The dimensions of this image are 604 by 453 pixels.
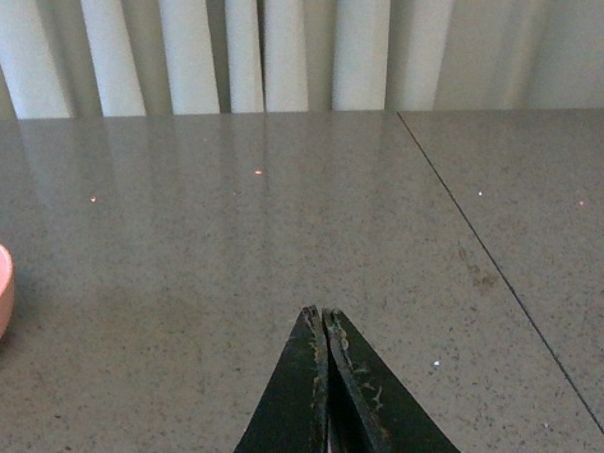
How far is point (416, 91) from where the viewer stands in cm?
73.1

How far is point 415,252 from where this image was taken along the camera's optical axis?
1.437 feet

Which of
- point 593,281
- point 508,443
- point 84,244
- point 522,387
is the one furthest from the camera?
point 84,244

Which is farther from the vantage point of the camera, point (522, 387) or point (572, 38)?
point (572, 38)

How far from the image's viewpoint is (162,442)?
0.282m

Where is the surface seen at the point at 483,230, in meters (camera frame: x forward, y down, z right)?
(0.467, 0.003, 0.161)

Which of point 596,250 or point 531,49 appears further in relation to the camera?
point 531,49

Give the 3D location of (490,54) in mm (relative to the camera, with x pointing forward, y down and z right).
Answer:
(727, -244, 266)

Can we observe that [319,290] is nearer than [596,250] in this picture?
Yes

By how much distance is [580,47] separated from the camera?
2.368ft

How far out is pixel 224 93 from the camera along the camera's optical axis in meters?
0.711

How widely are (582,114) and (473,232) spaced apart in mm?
372

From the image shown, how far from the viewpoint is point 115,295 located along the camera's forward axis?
1.251 ft

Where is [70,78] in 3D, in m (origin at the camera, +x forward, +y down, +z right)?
(0.700, -0.214, -0.334)

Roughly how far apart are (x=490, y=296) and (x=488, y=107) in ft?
1.534

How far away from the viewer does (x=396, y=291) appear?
0.394 m

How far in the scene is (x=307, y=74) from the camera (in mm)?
702

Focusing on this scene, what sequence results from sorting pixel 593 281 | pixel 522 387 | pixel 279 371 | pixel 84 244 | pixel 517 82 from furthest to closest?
pixel 517 82 → pixel 84 244 → pixel 593 281 → pixel 522 387 → pixel 279 371

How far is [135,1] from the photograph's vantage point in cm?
64.7

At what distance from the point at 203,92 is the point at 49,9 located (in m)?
0.234

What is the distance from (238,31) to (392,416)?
2.125ft

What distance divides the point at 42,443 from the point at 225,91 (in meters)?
0.536

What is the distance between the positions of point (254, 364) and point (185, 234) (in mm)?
166
